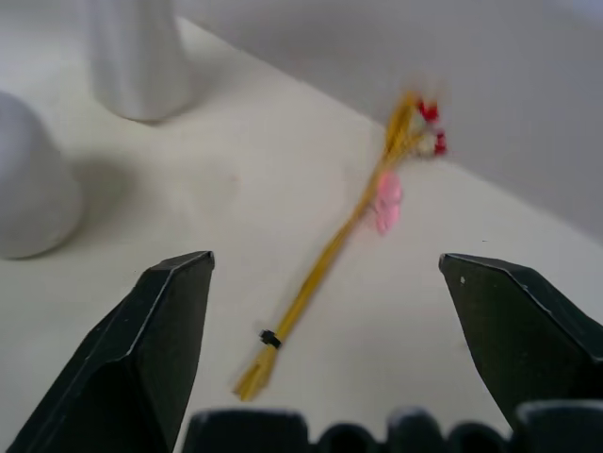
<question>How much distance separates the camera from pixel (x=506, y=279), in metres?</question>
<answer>0.074 m</answer>
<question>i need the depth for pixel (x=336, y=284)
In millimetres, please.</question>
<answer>269 mm</answer>
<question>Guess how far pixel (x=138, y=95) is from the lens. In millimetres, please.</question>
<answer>276 mm</answer>
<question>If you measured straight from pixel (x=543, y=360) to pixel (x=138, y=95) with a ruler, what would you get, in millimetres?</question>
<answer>292 mm</answer>
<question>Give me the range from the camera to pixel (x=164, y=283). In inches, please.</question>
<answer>2.8 in</answer>
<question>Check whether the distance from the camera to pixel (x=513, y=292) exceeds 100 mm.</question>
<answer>no</answer>
